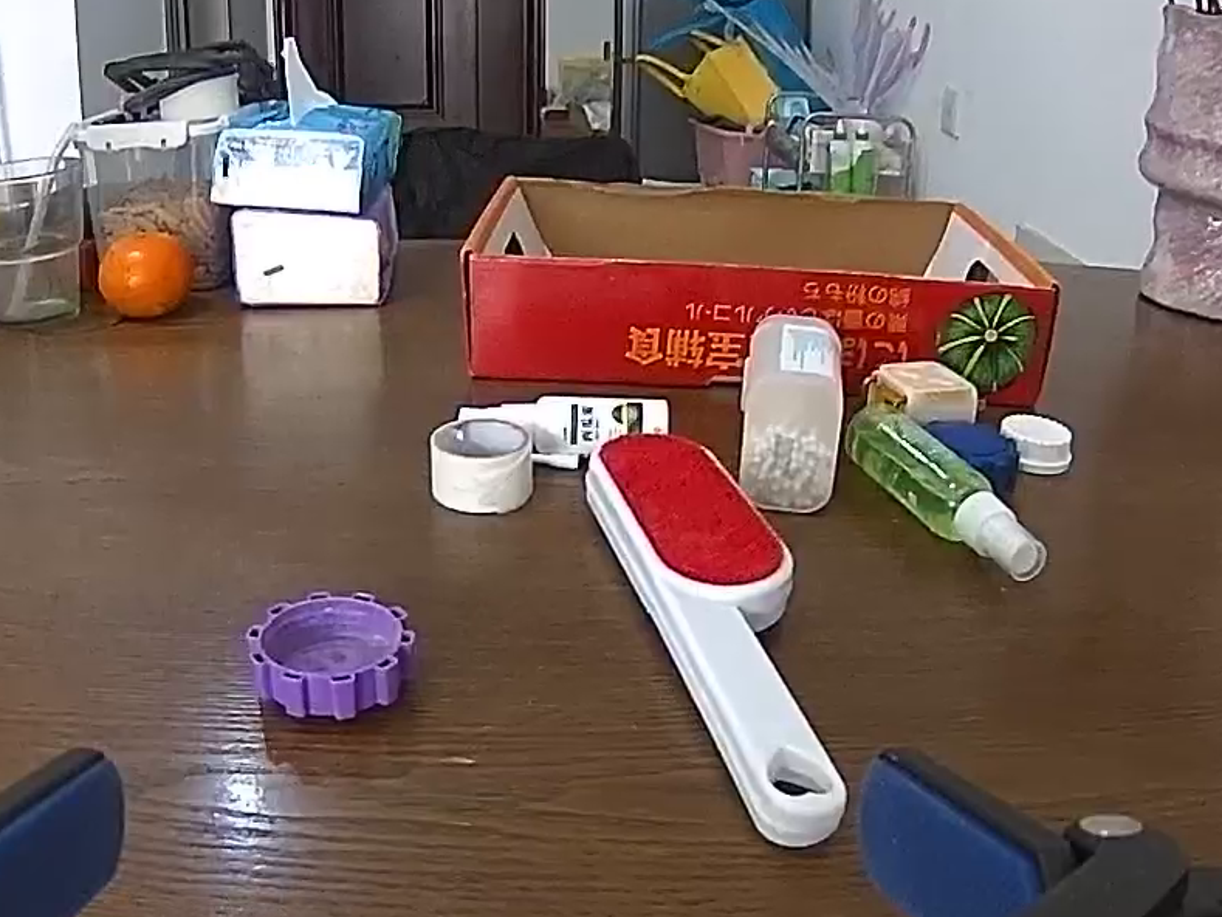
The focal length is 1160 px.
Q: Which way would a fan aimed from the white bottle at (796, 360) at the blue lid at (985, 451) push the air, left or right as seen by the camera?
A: Right
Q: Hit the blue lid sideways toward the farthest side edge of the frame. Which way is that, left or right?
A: Left
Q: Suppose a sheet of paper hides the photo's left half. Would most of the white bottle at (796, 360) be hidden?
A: No
